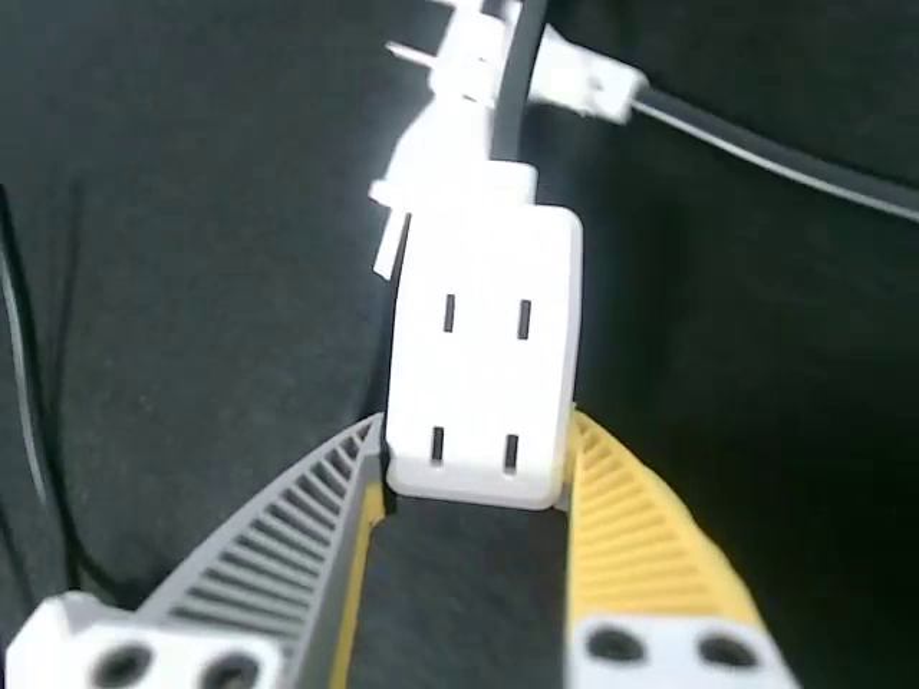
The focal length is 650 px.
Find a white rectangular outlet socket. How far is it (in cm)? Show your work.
Position in the image: (490, 287)
Opposite edges: (470, 501), (498, 205)
Span in pixels = √((498 − 470)² + (501 − 205)²) = 297 px
Real span ≈ 4.7 cm
Distance from the camera = focal length × real span ÷ span in pixels = 650 × 4.7 ÷ 297 = 10.3 cm
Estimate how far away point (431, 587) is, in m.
0.135
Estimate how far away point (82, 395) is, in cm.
19.2
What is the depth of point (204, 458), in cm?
16.7
